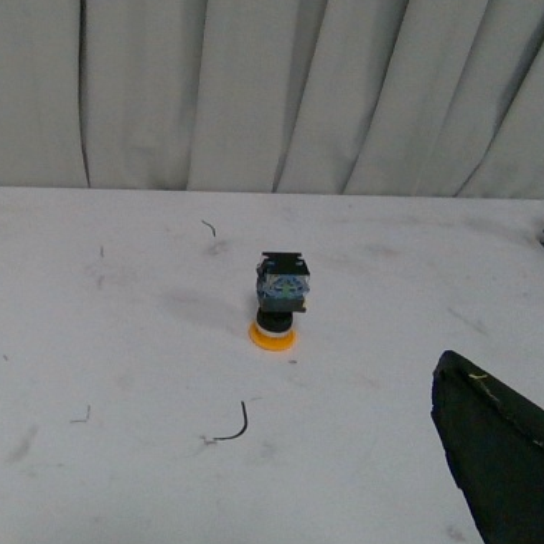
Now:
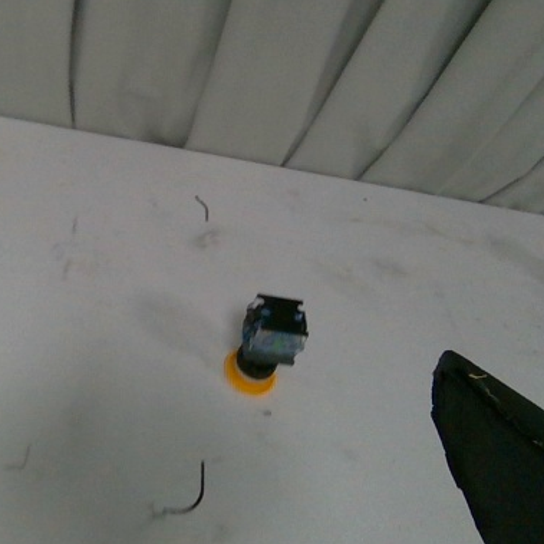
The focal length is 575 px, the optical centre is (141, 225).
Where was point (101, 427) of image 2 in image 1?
[149, 386]
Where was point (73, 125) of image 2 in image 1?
[89, 185]
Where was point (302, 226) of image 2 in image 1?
[298, 230]
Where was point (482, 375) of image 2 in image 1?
on the gripper
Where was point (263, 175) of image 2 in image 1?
[257, 200]
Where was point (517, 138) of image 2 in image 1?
[462, 129]
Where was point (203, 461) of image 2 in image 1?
[242, 401]
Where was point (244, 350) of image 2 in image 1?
[261, 305]
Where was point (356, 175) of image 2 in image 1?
[339, 190]
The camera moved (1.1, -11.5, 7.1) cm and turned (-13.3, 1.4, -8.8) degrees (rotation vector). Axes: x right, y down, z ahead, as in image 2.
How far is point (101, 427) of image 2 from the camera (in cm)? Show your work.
In image 1: (149, 386)
Lens distortion: small
With the camera's turn undone = (149, 386) rotated by (13.3, -1.4, 8.8) degrees = (121, 247)
Disparity in y = 247 - 427 = -180 px
Pixels from centre = 247 - 225 = 22 px
Depth = (focal length * move down - pixels from centre * move ahead) / disparity = (575 * (-11.5) - 22 * 7.1) / (-180) = (-6612.5 - 156.2) / (-180) = -6768.7 / (-180) = 37.6 cm
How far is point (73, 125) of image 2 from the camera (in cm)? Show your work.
In image 1: (89, 185)
Lens distortion: small
With the camera's turn undone = (89, 185) rotated by (13.3, -1.4, 8.8) degrees = (90, 37)
Disparity in y = 37 - 125 = -88 px
Pixels from centre = 37 - 225 = -188 px
Depth = (focal length * move down - pixels from centre * move ahead) / disparity = (575 * (-11.5) - (-188) * 7.1) / (-88) = (-6612.5 - (-1334.8)) / (-88) = -5277.7 / (-88) = 60.0 cm
